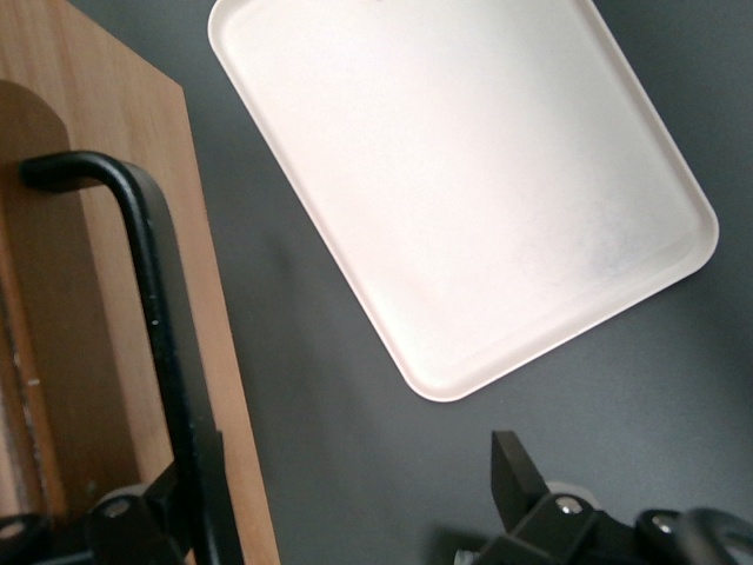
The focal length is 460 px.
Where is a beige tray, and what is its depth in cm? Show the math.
Pixel: (459, 175)
Edge pixels: (311, 220), (615, 43)
Apparent size = √((615 − 311)² + (220 − 43)²) = 352 px
True size ≈ 27.1 cm
Depth = focal length × true size ÷ apparent size = 460 × 27.1 ÷ 352 = 35.4 cm
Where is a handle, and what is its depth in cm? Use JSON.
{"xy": [159, 306], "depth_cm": 11.3}
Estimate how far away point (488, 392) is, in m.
0.373
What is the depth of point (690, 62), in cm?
34.0
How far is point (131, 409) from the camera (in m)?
0.144
